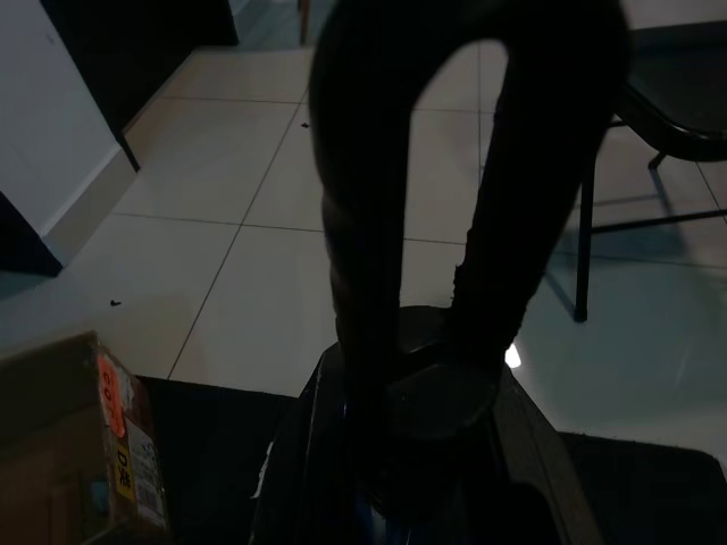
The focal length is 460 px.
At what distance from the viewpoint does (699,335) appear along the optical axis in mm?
837

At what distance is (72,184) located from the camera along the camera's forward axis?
3.337ft

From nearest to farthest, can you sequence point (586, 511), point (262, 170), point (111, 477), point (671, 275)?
point (586, 511) < point (111, 477) < point (671, 275) < point (262, 170)

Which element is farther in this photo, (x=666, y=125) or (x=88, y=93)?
(x=88, y=93)

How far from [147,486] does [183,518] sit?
0.296 ft

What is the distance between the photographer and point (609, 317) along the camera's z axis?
0.87 metres

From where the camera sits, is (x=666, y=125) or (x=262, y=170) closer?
(x=666, y=125)

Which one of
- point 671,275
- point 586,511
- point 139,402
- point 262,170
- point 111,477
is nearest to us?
point 586,511

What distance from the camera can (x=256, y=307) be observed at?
926 millimetres

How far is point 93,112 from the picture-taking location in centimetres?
105.9

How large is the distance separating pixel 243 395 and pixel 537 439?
80.0cm

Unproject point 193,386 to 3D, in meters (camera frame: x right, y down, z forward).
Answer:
(-0.298, 0.210, 0.820)

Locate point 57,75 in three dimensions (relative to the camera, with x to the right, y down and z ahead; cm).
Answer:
(-62.6, -39.6, 95.4)

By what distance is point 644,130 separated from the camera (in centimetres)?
67.2

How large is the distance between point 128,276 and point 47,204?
216 millimetres

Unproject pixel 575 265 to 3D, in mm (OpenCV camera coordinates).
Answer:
(440, -6, 953)

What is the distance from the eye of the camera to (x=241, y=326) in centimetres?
89.8

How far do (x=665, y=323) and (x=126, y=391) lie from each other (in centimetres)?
93.7

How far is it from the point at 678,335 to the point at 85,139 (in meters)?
1.28

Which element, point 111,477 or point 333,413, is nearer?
point 333,413

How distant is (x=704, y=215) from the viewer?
840 mm

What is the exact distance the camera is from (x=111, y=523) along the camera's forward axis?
0.52 metres

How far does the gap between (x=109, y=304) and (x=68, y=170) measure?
0.32 m
